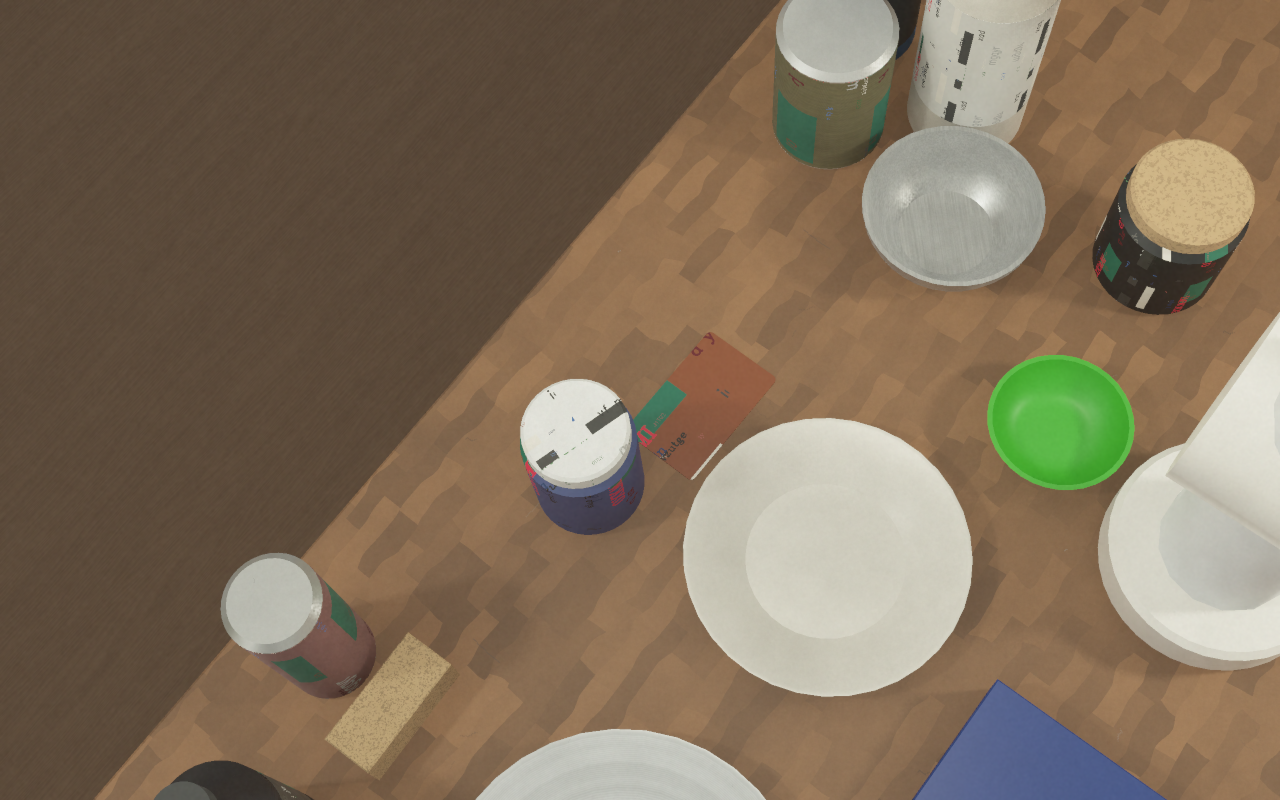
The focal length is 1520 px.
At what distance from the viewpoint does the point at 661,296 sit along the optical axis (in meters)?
0.98

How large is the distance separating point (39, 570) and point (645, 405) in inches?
45.31

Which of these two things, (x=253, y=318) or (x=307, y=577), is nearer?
(x=307, y=577)

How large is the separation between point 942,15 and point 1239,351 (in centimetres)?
28.0

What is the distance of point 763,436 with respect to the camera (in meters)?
0.92

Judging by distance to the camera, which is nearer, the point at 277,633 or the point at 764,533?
the point at 277,633

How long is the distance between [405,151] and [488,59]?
174mm

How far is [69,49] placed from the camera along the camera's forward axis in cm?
209.7

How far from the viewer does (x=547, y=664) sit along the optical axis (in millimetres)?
894

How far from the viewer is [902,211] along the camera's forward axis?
98.4 centimetres

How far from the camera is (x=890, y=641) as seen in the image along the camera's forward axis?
2.876ft

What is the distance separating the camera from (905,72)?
1.03 metres

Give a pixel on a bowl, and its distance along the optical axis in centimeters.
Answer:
(1060,422), 92.6 centimeters

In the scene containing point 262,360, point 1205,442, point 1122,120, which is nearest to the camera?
point 1205,442

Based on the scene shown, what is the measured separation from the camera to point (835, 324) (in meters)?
0.96

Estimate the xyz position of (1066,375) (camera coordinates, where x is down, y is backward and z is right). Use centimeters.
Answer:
(-1.5, -92.6, 25.9)

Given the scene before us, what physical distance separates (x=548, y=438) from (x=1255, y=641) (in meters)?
0.41

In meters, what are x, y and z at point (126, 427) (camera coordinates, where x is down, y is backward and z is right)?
(0.034, -1.884, -0.635)

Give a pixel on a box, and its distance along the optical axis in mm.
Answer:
(392,706), 859 mm
